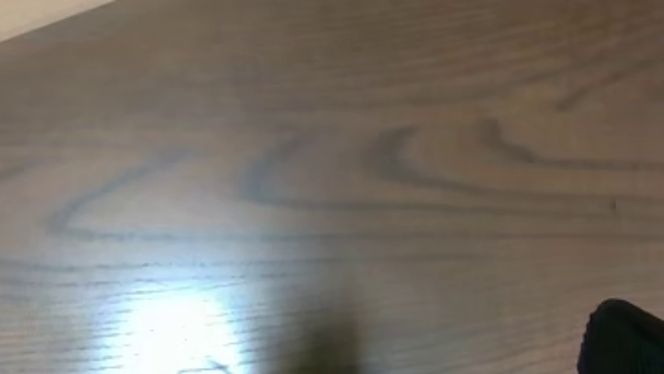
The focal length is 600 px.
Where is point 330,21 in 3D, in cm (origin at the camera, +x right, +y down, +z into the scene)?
(-0.2, -11.4, 40.9)

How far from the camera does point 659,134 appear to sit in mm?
440

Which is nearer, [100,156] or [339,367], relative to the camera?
[100,156]

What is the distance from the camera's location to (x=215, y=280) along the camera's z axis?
16.61 inches

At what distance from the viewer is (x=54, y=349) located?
1.368 ft

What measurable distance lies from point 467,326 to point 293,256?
0.131 metres

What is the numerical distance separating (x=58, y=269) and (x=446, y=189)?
0.914 ft

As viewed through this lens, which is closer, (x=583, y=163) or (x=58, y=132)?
(x=58, y=132)

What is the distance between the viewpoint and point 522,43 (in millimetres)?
423

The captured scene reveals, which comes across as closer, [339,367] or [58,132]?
[58,132]

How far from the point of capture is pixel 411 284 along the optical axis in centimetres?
43.5

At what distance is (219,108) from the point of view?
16.07 inches

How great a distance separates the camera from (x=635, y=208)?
444 millimetres

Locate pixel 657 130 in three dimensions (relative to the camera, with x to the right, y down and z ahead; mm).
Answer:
(221, -40, 439)

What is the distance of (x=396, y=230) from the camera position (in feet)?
1.411

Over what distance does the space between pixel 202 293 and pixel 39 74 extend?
191mm

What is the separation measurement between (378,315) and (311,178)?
107 mm

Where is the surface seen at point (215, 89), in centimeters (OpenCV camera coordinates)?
(-8.1, -6.7, 40.6)

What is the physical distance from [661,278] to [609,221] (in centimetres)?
5.4

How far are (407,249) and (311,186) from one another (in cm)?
8.0

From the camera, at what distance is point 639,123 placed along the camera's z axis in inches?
17.22
